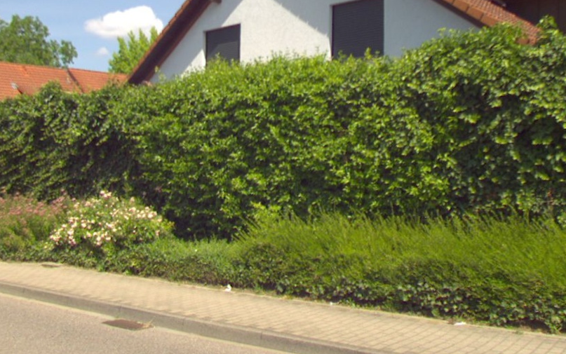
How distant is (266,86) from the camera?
32.4 feet

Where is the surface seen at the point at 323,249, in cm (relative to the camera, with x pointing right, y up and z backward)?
(47, -83, -848)

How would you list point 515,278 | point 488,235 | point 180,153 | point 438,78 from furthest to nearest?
1. point 180,153
2. point 438,78
3. point 488,235
4. point 515,278

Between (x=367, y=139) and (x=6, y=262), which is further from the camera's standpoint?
(x=6, y=262)

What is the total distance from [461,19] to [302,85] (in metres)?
5.61

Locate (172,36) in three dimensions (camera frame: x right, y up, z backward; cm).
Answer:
(-308, 379, -1910)

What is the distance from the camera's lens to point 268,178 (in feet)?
32.7

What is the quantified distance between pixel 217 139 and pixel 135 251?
6.50 ft

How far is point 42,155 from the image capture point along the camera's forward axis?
45.5 ft

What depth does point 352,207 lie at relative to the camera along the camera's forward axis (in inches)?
371

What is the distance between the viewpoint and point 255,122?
989cm

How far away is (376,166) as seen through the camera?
9107 mm

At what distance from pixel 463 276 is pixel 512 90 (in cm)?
224

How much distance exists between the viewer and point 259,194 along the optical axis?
992 cm

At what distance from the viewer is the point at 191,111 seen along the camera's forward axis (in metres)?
10.7

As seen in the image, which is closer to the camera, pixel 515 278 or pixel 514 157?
pixel 515 278

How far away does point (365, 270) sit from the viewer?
26.0 feet

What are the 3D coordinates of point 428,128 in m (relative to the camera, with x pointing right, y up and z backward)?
(1.75, 0.58, -8.81)

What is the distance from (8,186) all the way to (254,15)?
23.7ft

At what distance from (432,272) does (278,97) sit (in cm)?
346

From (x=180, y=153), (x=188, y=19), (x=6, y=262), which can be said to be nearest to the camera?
(x=180, y=153)

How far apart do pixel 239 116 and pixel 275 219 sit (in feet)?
5.86

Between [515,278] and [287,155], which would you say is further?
[287,155]
